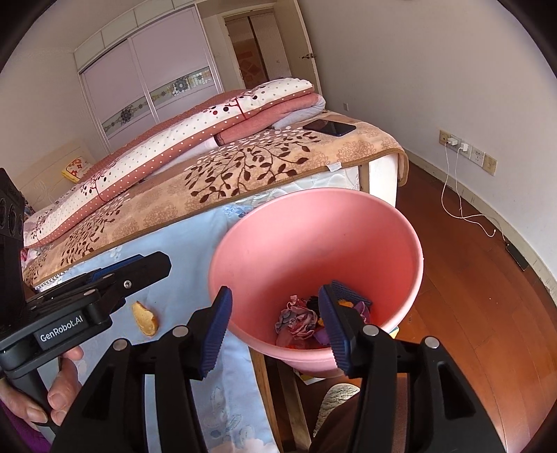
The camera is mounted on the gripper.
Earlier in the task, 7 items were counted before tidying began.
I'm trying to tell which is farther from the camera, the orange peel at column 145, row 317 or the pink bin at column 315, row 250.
the pink bin
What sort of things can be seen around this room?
There is a pink tub with crumpled items in it, a bed with patterned blankets, a wardrobe, a wall outlet with a white cable, and a black gripper.
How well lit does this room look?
Fairly bright and evenly lit
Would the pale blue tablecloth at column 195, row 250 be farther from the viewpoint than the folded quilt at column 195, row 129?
nope
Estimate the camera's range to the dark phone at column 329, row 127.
51.8 cm
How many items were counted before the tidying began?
7 items
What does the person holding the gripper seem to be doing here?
They seem to be picking up or putting away small items using a round tub.
